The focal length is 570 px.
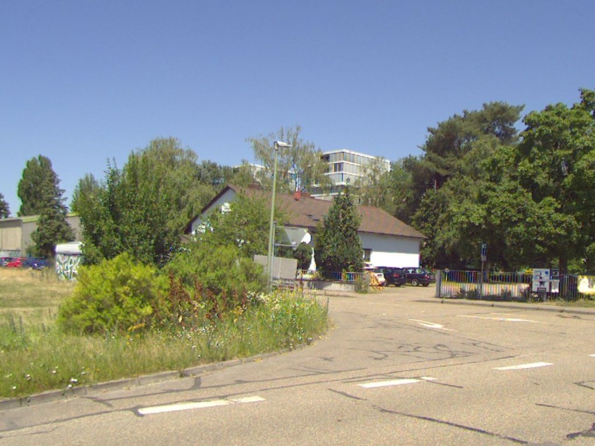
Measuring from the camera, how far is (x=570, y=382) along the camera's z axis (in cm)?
796

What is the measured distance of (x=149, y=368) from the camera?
25.7 feet

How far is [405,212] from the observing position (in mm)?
71482

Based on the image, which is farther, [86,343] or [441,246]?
[441,246]

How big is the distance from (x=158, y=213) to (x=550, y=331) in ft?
33.7

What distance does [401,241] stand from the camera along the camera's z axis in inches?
2255

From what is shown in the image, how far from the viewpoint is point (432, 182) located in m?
64.9

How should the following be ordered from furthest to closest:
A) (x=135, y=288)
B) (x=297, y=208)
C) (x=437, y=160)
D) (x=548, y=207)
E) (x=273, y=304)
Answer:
(x=437, y=160) → (x=297, y=208) → (x=548, y=207) → (x=273, y=304) → (x=135, y=288)

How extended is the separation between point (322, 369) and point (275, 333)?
118 inches

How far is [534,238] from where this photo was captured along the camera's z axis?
93.3 feet

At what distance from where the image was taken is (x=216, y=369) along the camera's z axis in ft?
27.1

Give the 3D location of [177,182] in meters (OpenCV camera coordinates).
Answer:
(-16.28, -5.17, 78.70)

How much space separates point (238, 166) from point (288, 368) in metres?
70.7

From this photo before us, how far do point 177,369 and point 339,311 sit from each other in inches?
460

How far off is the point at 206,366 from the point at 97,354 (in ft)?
5.41

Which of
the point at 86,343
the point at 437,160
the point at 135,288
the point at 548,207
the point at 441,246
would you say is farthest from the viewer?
the point at 437,160

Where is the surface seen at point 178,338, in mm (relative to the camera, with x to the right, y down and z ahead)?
(-2017, 1885, 9618)

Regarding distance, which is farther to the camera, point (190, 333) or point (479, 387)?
point (190, 333)

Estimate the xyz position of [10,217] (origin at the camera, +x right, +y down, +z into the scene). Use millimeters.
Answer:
(-38984, -666, 78860)

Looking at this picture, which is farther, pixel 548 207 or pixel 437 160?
pixel 437 160

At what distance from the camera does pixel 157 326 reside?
1055 centimetres

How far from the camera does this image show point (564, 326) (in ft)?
51.5

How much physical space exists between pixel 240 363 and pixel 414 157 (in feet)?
198
